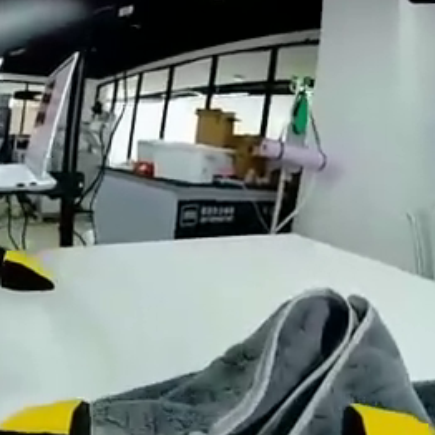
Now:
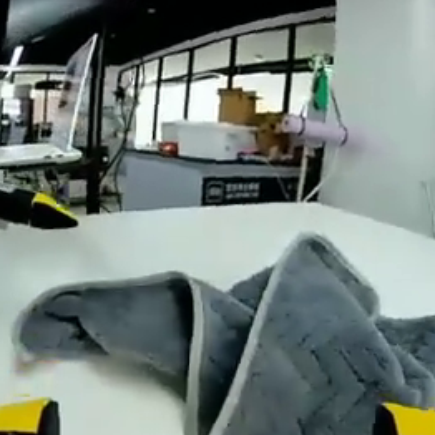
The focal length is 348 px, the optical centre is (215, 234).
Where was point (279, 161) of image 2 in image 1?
[255, 185]
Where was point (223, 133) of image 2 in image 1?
[200, 155]
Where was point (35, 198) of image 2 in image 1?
[6, 255]
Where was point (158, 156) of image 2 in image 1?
[133, 176]
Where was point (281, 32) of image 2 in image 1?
[263, 53]
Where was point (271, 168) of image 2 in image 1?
[247, 192]
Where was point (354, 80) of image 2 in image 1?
[336, 105]
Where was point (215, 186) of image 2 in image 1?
[189, 209]
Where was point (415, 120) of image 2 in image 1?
[395, 147]
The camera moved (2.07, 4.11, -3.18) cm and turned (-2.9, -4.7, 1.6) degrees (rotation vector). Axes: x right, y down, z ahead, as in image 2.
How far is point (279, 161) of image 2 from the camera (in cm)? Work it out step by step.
Same point in image 1: (255, 185)
Lens distortion: small
Without the rotation = (255, 185) rotated by (2.9, 4.7, -1.6) degrees = (283, 165)
Parallax in x = 283 - 279 = 4 px, too small to triangulate
Depth: about 250.9 cm
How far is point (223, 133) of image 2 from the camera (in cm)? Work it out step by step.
Same point in image 1: (200, 155)
Lens distortion: small
Without the rotation = (200, 155) rotated by (2.9, 4.7, -1.6) degrees = (226, 136)
Parallax in x = 226 - 223 = 3 px, too small to triangulate
Depth: about 217.6 cm
